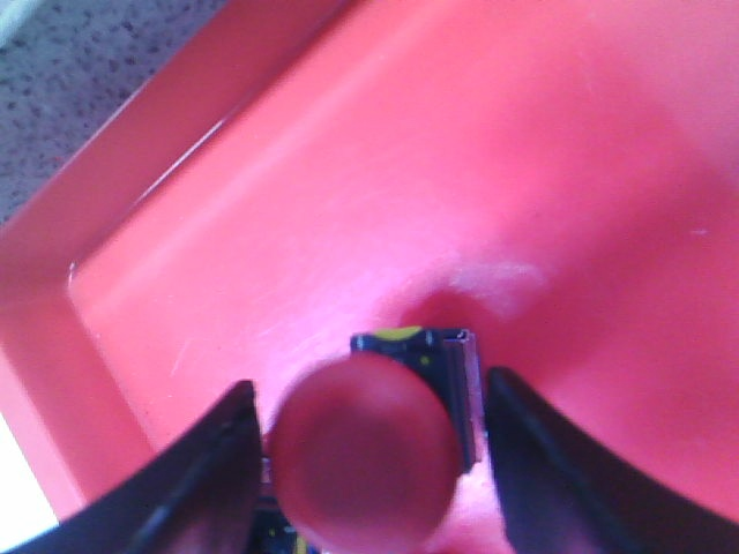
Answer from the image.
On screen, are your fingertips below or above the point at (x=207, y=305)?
below

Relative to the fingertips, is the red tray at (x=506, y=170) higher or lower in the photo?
higher

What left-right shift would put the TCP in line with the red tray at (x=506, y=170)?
3.9 cm right

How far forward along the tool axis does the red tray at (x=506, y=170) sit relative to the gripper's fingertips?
about 7.3 cm

